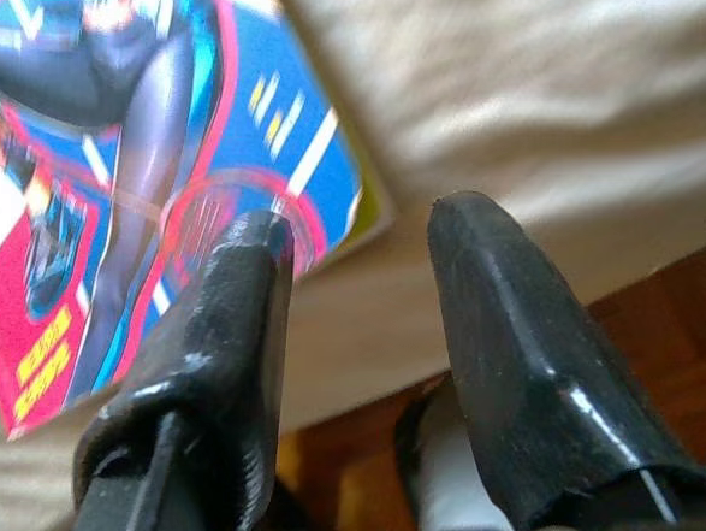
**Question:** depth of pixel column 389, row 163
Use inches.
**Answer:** 5.3 in

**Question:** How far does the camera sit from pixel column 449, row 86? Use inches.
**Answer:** 5.0 in

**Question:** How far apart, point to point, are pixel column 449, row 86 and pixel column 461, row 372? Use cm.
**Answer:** 8.0 cm

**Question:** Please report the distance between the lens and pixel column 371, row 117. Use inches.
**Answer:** 5.2 in

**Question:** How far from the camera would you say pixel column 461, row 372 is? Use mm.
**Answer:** 82 mm

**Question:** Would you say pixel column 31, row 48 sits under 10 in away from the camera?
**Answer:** Yes

